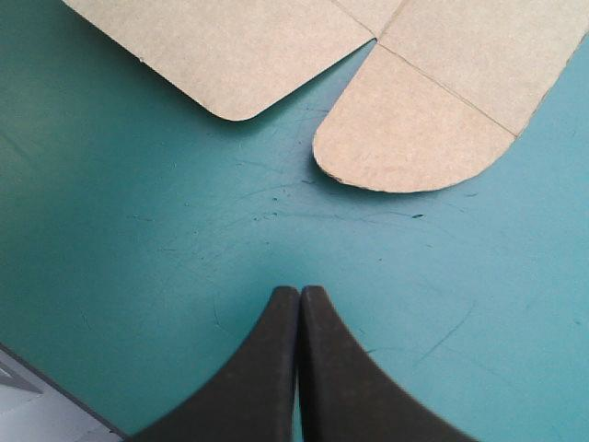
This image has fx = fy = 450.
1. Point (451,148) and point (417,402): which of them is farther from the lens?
Point (451,148).
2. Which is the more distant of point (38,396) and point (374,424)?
Point (38,396).
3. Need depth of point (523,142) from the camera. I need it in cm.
26.4 cm.
